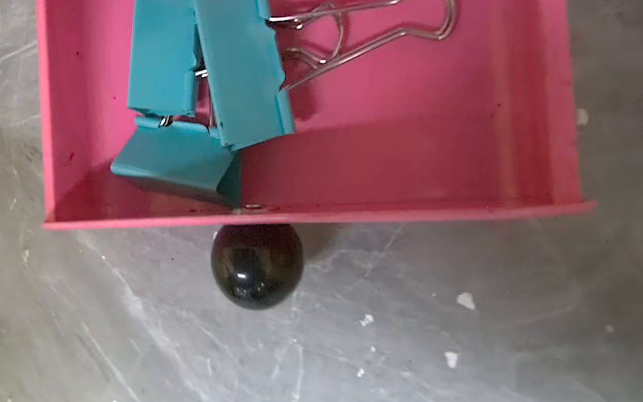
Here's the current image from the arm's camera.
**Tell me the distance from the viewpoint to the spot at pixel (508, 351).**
16.3 cm

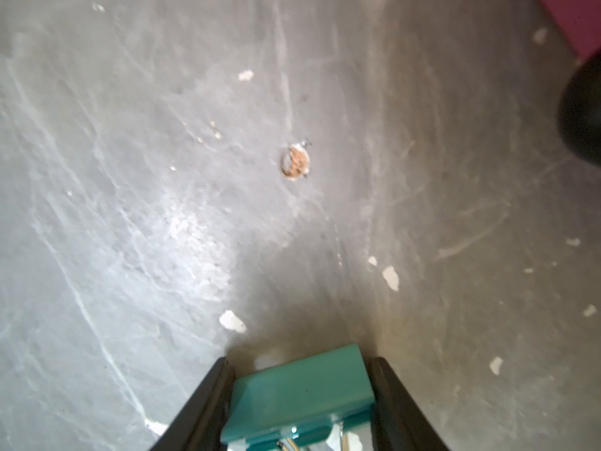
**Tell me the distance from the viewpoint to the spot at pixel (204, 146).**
8.2 cm

